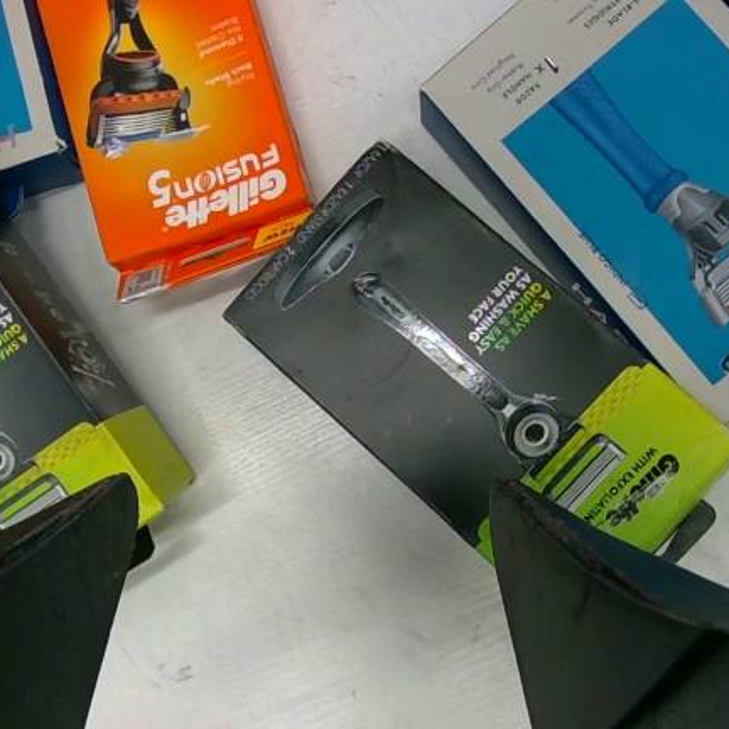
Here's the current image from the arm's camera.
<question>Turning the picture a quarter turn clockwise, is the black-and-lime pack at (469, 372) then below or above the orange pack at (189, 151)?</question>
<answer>below</answer>
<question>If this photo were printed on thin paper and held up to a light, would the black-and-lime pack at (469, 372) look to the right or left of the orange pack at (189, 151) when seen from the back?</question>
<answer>left</answer>
